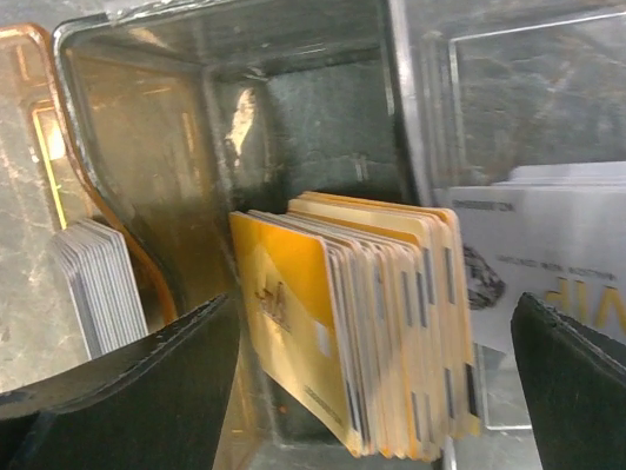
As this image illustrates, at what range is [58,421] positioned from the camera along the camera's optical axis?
7.0 cm

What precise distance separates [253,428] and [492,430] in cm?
9.9

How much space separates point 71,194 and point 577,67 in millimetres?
194

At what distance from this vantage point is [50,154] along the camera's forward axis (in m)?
0.217

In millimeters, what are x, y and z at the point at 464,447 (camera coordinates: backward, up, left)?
(-191, -83, -59)

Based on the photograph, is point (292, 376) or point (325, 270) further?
point (292, 376)

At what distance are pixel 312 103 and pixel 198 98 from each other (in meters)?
0.041

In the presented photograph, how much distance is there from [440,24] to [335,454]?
0.168 meters

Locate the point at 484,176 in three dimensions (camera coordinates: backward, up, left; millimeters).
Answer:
(-167, 20, -58)

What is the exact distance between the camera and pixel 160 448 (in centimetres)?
9.8

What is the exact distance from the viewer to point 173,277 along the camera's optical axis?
0.164 m

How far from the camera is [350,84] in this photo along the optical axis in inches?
6.85

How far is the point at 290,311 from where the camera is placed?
0.466 feet

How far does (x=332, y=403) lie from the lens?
12.8cm

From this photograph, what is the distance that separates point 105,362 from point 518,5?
0.491ft

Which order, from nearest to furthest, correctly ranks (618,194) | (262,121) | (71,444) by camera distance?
(71,444)
(618,194)
(262,121)

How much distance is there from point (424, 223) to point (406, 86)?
7.2 cm

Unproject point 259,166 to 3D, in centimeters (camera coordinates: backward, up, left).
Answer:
(-19.1, 2.5, 1.9)

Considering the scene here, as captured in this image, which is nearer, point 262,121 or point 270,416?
point 262,121

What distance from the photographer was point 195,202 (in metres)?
0.183

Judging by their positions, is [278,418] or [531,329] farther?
[278,418]

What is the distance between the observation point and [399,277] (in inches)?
4.50

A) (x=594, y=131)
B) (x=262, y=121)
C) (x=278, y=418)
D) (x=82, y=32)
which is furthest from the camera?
(x=278, y=418)
